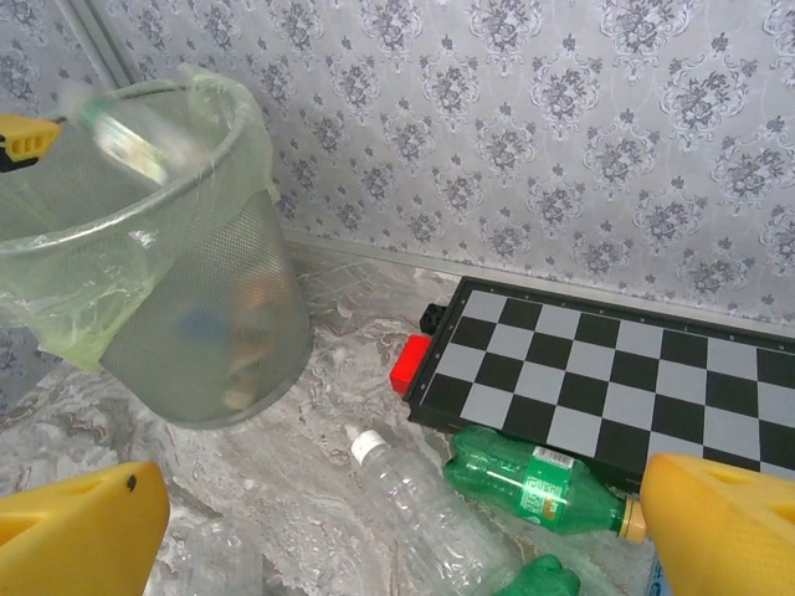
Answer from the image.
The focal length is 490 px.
Held up as a printed transparency and seen from its reverse side, which side of the green bottle seen at (542, 577) would the red block seen at (413, 354) be on, right or left?
Right
If a tool must reach the green bottle seen at (542, 577) from the side facing the red block seen at (413, 354), is that left or right, from the camera's view?
Left
